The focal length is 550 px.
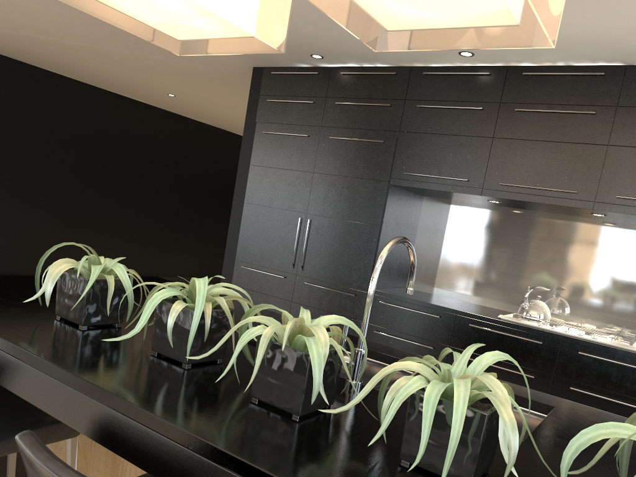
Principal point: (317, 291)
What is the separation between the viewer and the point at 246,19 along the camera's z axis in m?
1.74

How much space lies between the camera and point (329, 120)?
4.48 m

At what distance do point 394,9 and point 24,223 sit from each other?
22.4 feet

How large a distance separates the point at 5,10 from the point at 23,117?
2.42 metres

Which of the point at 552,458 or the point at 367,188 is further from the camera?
the point at 367,188

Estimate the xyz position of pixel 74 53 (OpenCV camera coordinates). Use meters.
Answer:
(-2.51, -2.45, 5.65)

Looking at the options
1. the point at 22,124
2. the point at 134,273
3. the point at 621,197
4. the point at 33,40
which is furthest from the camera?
the point at 22,124

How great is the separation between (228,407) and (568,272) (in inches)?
144

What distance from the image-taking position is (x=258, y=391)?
4.04ft

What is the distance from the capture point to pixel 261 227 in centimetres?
488

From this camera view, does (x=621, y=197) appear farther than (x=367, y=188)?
No

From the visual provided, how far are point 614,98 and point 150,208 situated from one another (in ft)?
22.5

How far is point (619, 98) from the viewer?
3343mm

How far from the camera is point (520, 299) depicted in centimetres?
434

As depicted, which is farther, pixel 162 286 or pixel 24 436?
pixel 162 286

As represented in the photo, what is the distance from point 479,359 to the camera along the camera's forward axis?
1.05 meters

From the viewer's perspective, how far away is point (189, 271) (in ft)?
31.3

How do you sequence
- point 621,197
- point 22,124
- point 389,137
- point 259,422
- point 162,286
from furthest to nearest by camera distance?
point 22,124, point 389,137, point 621,197, point 162,286, point 259,422

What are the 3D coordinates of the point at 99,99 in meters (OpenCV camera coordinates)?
(-2.99, -2.61, 7.48)

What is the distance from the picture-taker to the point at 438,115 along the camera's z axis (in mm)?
3972

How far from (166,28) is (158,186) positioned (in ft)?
22.8

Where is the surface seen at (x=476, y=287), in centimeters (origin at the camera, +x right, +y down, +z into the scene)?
(131, -3, 453)

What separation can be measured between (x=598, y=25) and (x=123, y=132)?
666cm
